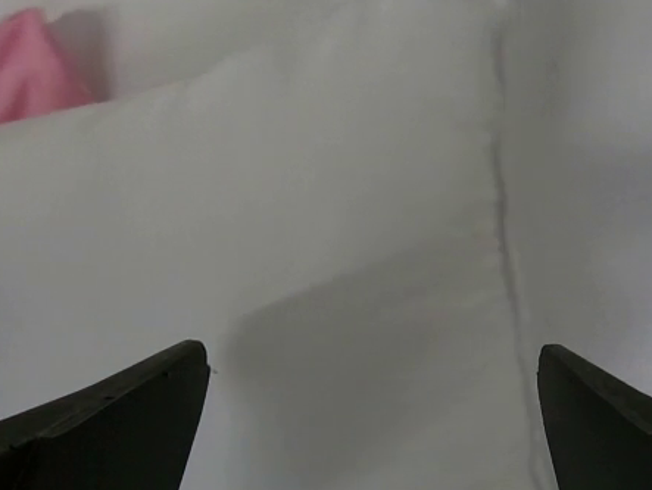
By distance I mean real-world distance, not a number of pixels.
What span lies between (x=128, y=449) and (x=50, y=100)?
31.3 centimetres

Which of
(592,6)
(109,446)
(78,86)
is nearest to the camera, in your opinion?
(109,446)

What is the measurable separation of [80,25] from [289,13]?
13.2 cm

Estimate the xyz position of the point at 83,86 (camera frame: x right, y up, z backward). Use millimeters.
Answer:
(-142, 93, -364)

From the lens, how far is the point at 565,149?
0.903 ft

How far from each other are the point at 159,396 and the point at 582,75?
0.242 m

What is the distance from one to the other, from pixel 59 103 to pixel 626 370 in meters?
0.355

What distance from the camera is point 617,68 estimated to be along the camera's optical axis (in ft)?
0.862

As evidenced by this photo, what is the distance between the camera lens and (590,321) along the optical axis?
0.922ft

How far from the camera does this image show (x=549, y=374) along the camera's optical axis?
132 millimetres

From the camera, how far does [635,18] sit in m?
0.257

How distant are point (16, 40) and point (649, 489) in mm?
400

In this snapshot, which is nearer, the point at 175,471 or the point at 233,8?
the point at 175,471

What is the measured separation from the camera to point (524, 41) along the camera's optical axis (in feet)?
0.905

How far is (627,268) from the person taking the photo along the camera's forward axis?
27.1cm

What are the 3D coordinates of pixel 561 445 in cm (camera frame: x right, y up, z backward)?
(5.2, -4.5, -12.1)

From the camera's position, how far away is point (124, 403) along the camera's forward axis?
10.8 centimetres

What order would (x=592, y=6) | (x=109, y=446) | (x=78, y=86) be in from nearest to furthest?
1. (x=109, y=446)
2. (x=592, y=6)
3. (x=78, y=86)

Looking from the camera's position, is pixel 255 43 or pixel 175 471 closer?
pixel 175 471

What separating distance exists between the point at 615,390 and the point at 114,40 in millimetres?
340

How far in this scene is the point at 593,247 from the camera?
0.905ft

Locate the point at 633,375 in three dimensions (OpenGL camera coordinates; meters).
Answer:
(0.158, -0.067, -0.277)

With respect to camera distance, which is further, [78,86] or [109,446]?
[78,86]
